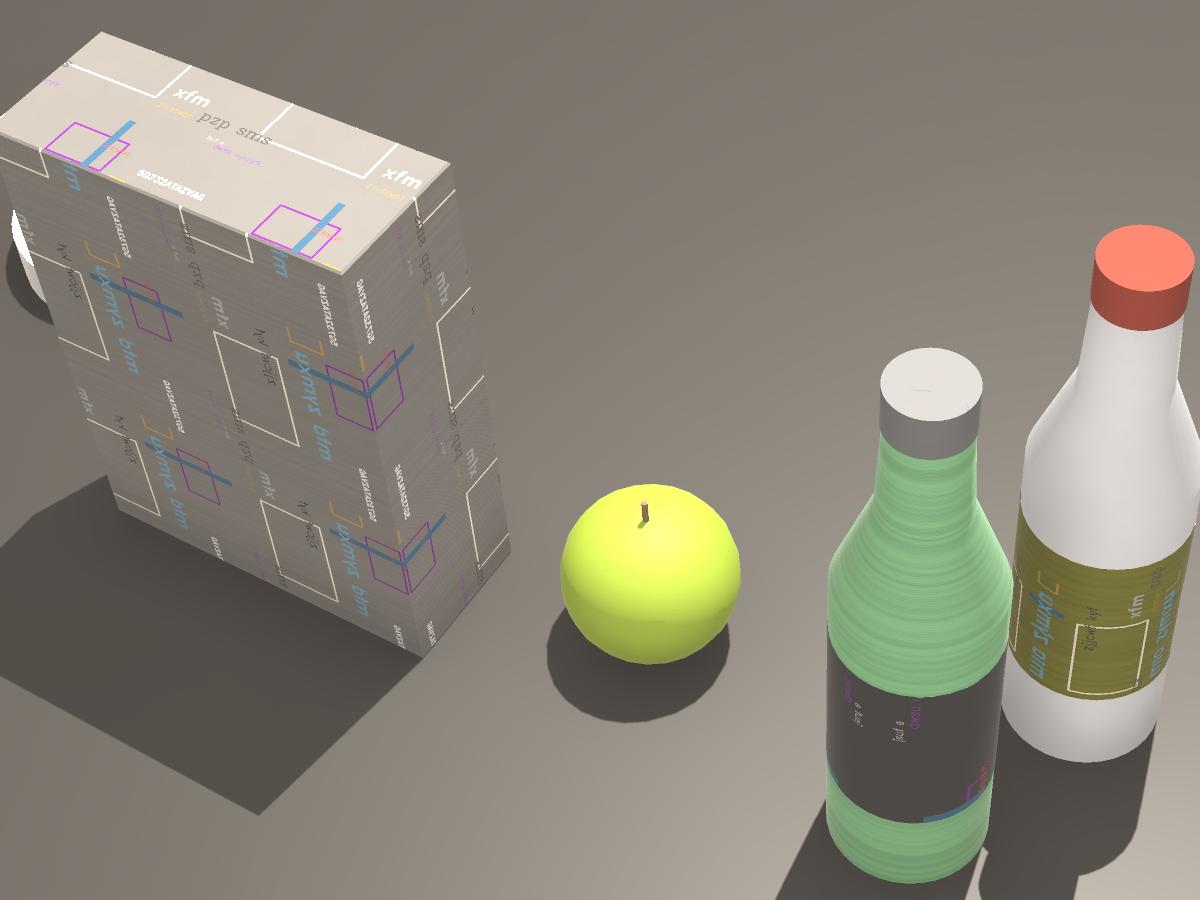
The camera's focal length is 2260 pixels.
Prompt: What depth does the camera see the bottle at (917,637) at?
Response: 71.5 cm.

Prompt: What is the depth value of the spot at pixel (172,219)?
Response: 78.3 cm.

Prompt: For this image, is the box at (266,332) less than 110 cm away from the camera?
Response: Yep.

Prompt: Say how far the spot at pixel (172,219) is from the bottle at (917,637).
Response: 29.2 cm.

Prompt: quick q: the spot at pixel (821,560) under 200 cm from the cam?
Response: Yep.

